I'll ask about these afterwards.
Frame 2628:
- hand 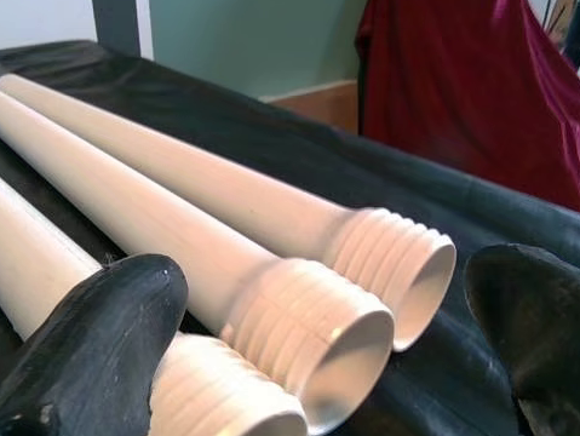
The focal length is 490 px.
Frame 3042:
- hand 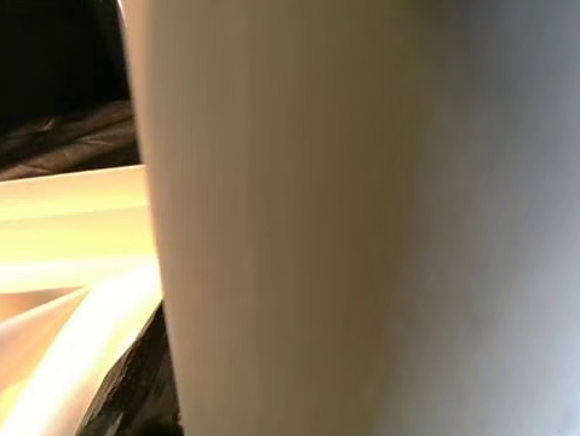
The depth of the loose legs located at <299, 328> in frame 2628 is 13.0cm.
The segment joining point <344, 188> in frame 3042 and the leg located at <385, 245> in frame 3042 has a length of 0.7cm.
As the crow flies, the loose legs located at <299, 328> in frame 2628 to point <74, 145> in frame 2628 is 19.4cm.
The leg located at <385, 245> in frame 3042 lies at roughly 5.1cm from the camera.
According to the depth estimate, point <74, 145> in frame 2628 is 26.6cm from the camera.
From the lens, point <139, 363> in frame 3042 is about 6.7cm away.
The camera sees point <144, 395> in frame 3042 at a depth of 6.3cm.
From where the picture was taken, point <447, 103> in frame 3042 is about 4.6cm away.
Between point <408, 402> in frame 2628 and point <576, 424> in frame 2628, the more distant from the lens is point <408, 402> in frame 2628.
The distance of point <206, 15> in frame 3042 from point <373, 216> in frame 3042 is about 2.5cm.
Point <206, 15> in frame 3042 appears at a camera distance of 4.5cm.
